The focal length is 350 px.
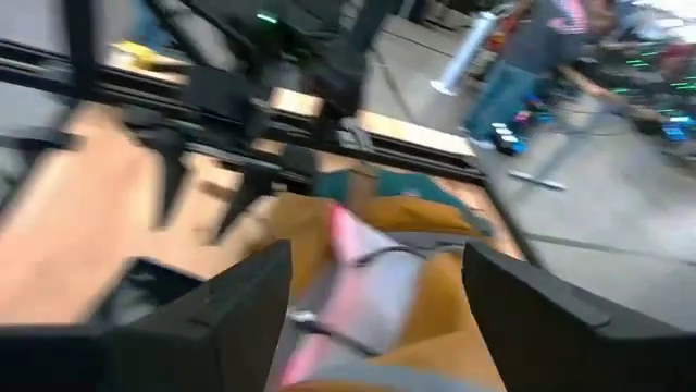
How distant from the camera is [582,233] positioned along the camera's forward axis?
313.2cm

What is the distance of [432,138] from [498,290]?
0.783 m

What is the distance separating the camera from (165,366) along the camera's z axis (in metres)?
0.044

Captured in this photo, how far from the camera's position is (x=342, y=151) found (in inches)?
25.01

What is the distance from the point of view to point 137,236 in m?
0.384

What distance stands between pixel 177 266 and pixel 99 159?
18.1 centimetres

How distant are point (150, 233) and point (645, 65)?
4234 millimetres

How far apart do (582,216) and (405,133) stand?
132.21 inches

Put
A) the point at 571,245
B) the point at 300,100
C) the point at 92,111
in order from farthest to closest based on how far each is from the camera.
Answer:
the point at 571,245 → the point at 300,100 → the point at 92,111

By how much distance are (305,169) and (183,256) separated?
6.97 inches

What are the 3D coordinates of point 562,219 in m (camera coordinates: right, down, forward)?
(1.948, 0.219, 3.177)

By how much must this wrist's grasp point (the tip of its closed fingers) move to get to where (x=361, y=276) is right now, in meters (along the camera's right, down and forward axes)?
(0.003, 0.057, 0.221)

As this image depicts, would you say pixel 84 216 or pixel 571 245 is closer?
pixel 84 216

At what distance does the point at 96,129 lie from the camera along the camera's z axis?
0.462 meters

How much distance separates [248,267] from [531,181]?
3908mm

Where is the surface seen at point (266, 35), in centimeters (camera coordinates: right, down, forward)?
(-7.0, -13.9, 30.7)

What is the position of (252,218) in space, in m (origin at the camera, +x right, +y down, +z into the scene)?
(-0.123, 0.030, 0.461)

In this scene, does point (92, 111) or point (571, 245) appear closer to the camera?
point (92, 111)

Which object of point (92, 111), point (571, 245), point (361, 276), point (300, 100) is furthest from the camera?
point (571, 245)

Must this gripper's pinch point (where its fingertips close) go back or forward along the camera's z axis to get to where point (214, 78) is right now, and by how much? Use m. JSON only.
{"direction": "forward", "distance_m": 0.184}

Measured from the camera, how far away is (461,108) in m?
4.119

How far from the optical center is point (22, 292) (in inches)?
12.11

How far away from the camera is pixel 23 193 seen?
0.367 metres

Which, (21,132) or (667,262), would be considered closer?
(21,132)

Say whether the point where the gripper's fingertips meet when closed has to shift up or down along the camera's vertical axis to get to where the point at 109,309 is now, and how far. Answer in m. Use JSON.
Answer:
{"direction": "down", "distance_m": 0.087}

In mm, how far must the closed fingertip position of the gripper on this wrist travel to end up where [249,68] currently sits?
244

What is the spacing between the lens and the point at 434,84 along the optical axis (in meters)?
4.352
